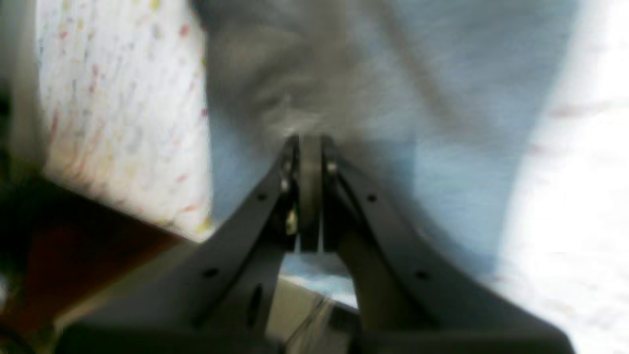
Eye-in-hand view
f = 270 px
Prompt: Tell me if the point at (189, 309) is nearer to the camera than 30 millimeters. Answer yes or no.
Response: no

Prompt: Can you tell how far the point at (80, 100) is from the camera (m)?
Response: ~0.304 meters

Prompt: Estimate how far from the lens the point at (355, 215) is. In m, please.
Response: ~0.081 meters

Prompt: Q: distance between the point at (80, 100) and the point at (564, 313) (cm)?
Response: ~49.0 centimeters

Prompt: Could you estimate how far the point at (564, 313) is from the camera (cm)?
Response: ~18.2 centimeters

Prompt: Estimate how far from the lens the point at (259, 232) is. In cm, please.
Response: ~7.0 centimeters

